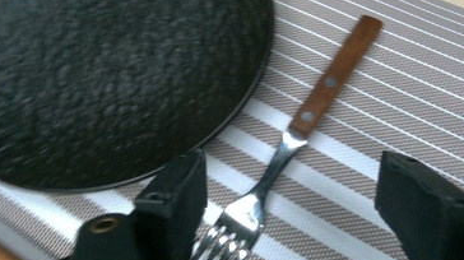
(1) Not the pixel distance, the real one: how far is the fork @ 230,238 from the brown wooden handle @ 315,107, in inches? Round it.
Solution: 4
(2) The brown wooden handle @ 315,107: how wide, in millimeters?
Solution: 13
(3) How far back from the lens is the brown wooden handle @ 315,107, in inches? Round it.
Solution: 7
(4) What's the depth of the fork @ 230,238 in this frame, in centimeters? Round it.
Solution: 15
